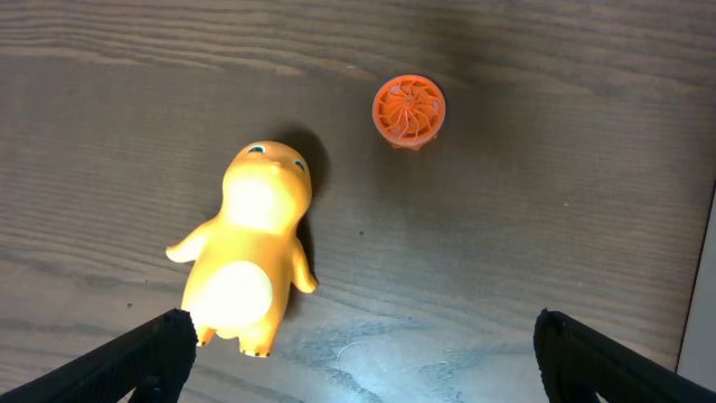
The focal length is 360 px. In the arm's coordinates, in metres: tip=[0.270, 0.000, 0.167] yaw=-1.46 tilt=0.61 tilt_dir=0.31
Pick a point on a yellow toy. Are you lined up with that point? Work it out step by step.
Yellow toy: pixel (244, 247)
Spot straight below the gripper: (390, 281)
Gap right in the image: about -0.089 m
Gap up in the image: about 0.023 m
Image right, in the arm's axes = (cos(yaw), sin(yaw)) = (cos(-1.46), sin(-1.46)) = (0.111, -0.994)
Image up, in the arm's axes = (-sin(yaw), cos(yaw)) = (0.994, 0.111)
Move = gap right * image right + gap up * image up = -0.089 * (0.111, -0.994) + 0.023 * (0.994, 0.111) = (0.013, 0.091) m
Target = tip + move = (0.270, 0.000) + (0.013, 0.091) = (0.283, 0.091) m
Length of the move = sqrt(0.013^2 + 0.091^2) = 0.092 m
Lined up (within 0.02 m)? 0.092 >= 0.02, so no
